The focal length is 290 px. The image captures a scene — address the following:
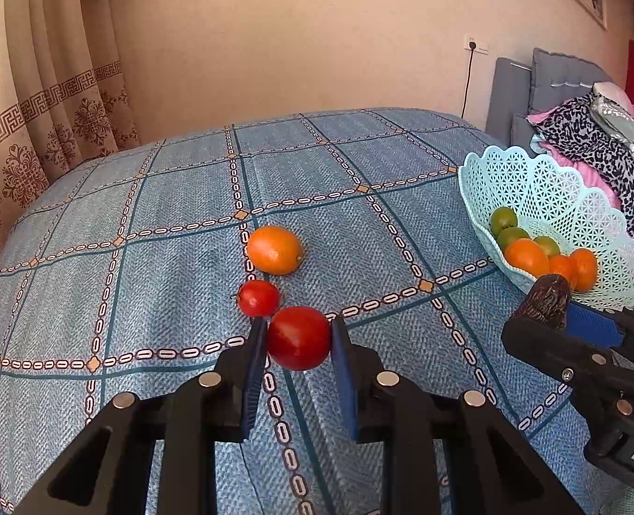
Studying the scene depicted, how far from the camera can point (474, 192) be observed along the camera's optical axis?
250mm

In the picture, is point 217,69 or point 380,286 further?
point 217,69

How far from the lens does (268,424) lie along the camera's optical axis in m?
0.14

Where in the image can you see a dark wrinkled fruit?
[547,300]

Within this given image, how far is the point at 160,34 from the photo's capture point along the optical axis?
0.68 metres

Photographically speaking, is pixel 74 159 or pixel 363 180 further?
pixel 74 159

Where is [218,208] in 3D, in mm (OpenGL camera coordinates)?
(-98, 49, -273)

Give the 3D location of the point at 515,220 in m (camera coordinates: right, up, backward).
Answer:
(0.187, 0.034, -0.222)

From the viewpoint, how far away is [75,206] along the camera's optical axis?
10.86 inches

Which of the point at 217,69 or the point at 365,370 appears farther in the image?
the point at 217,69

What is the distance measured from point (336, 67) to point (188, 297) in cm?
110.8

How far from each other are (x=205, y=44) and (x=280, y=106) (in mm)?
398

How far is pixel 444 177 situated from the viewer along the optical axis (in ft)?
1.01

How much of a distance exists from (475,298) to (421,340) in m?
0.06

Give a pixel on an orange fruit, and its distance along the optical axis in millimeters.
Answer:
[275, 250], 201 millimeters

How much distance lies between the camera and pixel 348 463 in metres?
0.12

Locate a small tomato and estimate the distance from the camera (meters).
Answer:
[259, 298], 0.179 meters

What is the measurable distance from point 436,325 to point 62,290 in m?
0.32

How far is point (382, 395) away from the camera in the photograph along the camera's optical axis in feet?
0.25

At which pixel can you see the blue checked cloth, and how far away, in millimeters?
(160, 237), 239 millimeters

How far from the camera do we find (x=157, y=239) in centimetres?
23.7

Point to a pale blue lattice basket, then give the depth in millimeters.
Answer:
(533, 181), 260 millimeters

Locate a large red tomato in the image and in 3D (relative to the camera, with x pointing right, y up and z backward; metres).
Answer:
(298, 338), at (-0.007, -0.033, -0.113)
